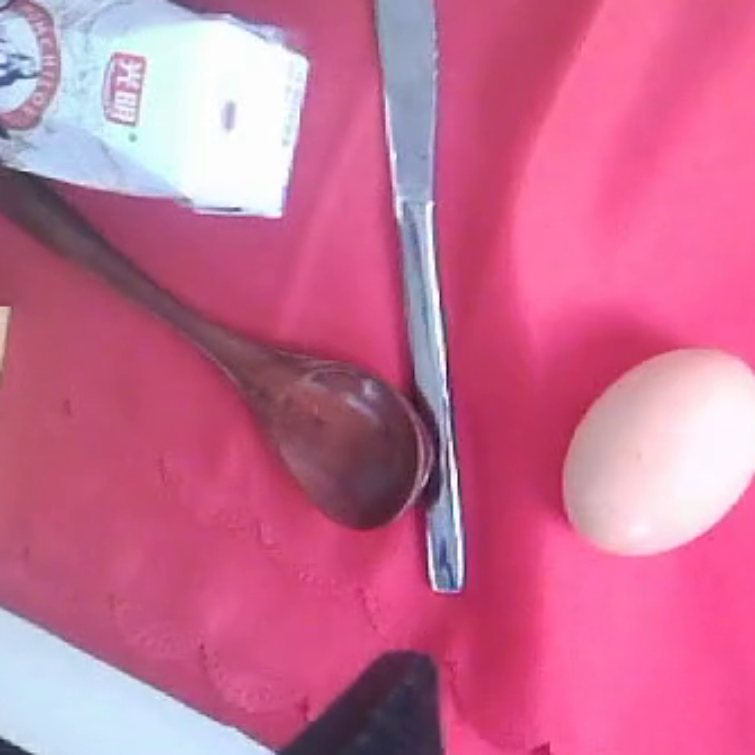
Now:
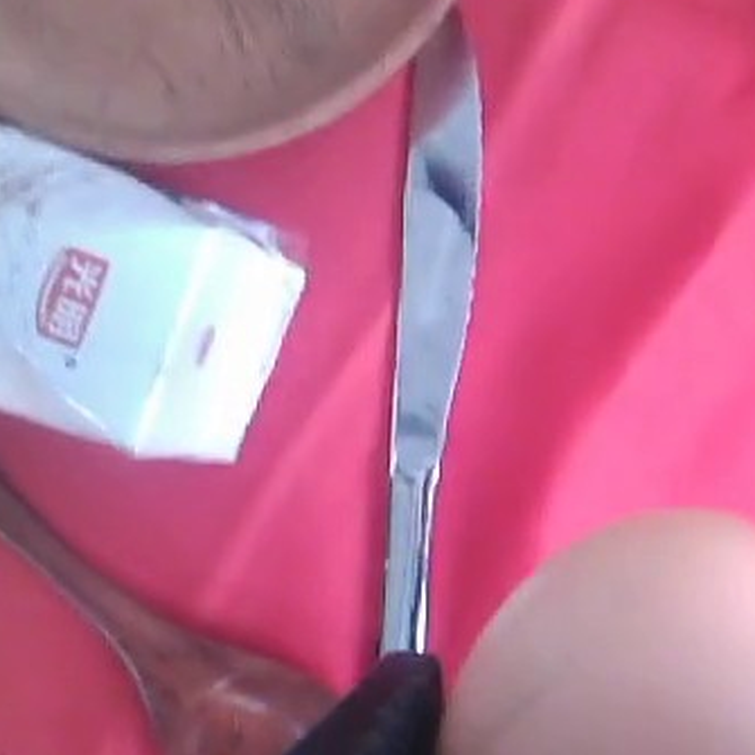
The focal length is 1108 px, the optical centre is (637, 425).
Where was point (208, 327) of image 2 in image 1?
[229, 102]
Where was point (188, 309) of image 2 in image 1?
[209, 87]
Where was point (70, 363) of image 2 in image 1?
[133, 138]
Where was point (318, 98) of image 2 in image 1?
out of view
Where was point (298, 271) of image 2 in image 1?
[300, 59]
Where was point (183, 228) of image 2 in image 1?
[193, 24]
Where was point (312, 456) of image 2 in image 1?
[336, 204]
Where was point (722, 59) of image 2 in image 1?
out of view
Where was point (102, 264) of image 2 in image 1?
[141, 61]
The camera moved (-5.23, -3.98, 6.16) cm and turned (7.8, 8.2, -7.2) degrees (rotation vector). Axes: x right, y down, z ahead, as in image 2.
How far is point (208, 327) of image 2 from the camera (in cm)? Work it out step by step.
In image 1: (229, 102)
Lens distortion: small
With the camera's turn undone = (229, 102) rotated by (-7.8, -8.2, 7.2) degrees = (92, 186)
Disparity in y = 186 − 327 = -141 px
Pixels from centre = 186 − 425 = -239 px
Depth = (focal length × move down − pixels from centre × move ahead) / disparity = (1108 × (-3.98) − (-239) × 6.16) / (-141) = (-4409.84 − (-1472.24)) / (-141) = -2937.6 / (-141) = 20.8 cm
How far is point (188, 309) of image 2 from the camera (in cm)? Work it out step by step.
In image 1: (209, 87)
Lens distortion: small
With the camera's turn undone = (209, 87) rotated by (-7.8, -8.2, 7.2) degrees = (74, 168)
Disparity in y = 168 − 309 = -141 px
Pixels from centre = 168 − 425 = -257 px
Depth = (focal length × move down − pixels from centre × move ahead) / disparity = (1108 × (-3.98) − (-257) × 6.16) / (-141) = (-4409.84 − (-1583.12)) / (-141) = -2826.72 / (-141) = 20.0 cm
